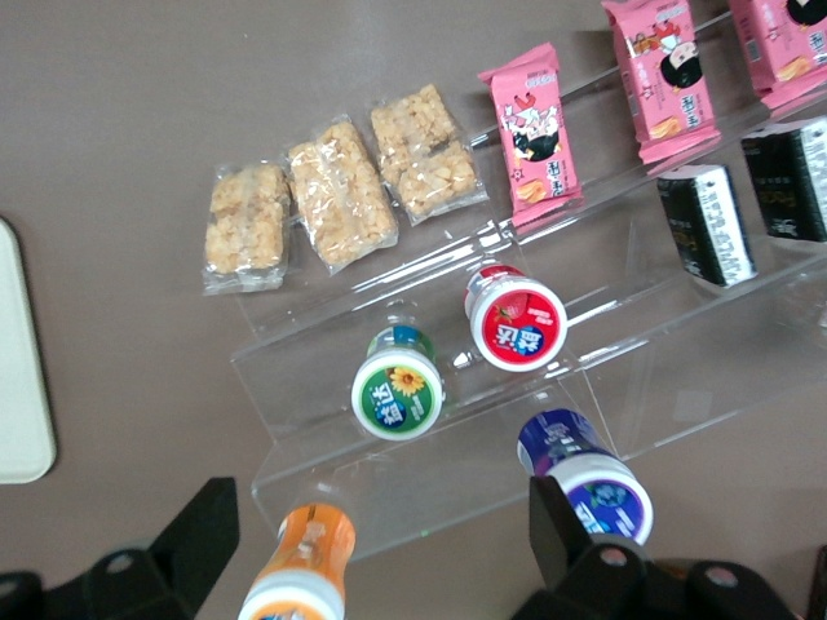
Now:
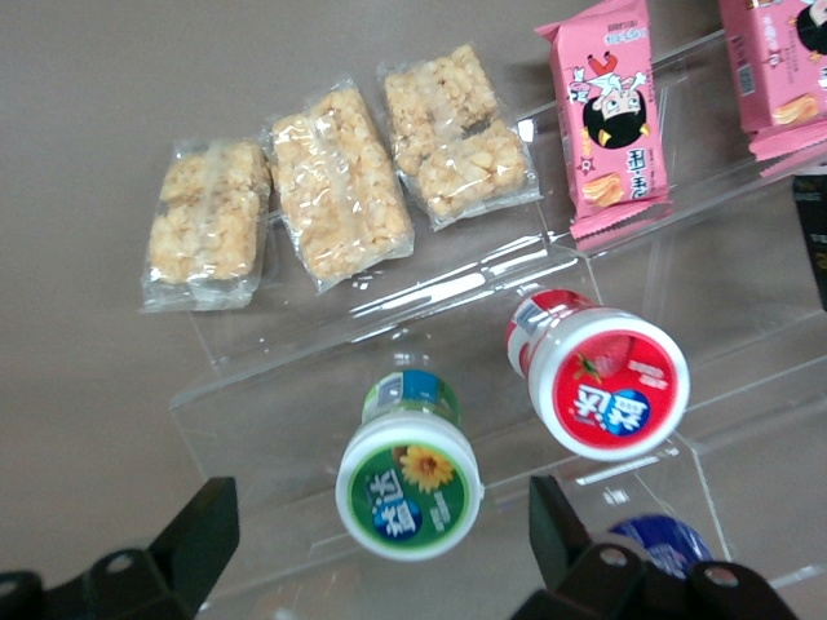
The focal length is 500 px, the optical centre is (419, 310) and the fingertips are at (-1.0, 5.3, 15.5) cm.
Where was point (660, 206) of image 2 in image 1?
[575, 200]
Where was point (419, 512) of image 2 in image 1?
[404, 409]
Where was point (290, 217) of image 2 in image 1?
[306, 220]
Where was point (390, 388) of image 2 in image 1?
[384, 336]
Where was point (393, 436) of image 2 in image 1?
[385, 362]
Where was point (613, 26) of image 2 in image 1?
[531, 74]
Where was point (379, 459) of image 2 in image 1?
[377, 376]
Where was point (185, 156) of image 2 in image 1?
[225, 178]
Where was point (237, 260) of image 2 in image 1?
[270, 254]
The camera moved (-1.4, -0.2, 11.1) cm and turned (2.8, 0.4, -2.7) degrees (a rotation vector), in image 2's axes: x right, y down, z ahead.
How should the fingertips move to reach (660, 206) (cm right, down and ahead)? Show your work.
Same point in image 1: (575, 200)
Lens distortion: small
With the camera's turn undone = (575, 200) rotated by (-2.8, -0.4, 2.7) degrees = (574, 233)
Parallax in x = 574 - 660 = -86 px
Pixels from centre = 574 - 419 = 155 px
Depth = (focal length * move right - pixels from centre * move ahead) / parallax = (500 * (-1.4) - 155 * 11.1) / (-86) = (-700 - 1720.5) / (-86) = -2420.5 / (-86) = 28.1 cm
Right of the camera ≈ 13.7 cm
Down from the camera ≈ -6.0 cm
From the fingertips = (right, down, depth) - fingertips = (13.7, -6.0, 28.1) - (-1.0, 5.3, 15.5) = (14.7, -11.3, 12.6) cm
If I closed now, would that point be between the fingertips? no
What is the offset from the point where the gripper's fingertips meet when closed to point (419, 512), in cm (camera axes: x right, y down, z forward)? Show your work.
Same point in image 1: (404, 409)
Lens distortion: small
With the camera's turn undone = (404, 409) rotated by (-2.8, -0.4, 2.7) degrees = (395, 434)
Parallax in y = 434 - 512 = -78 px
Pixels from centre = 434 - 310 = 124 px
Depth = (focal length * move down - pixels from centre * move ahead) / parallax = (500 * (-0.2) - 124 * 11.1) / (-78) = (-100 - 1376.4) / (-78) = -1476.4 / (-78) = 18.9 cm
Right of the camera = (x - centre x) * depth / focal length = (419 - 419) * 18.9 / 500 = 0.0 cm
Down from the camera = (y - centre y) * depth / focal length = (512 - 310) * 18.9 / 500 = 7.6 cm
From the fingertips = (right, down, depth) - fingertips = (0.0, 7.6, 18.9) - (-1.0, 5.3, 15.5) = (1.0, 2.3, 3.4) cm
If I closed now, would that point be between the fingertips? no
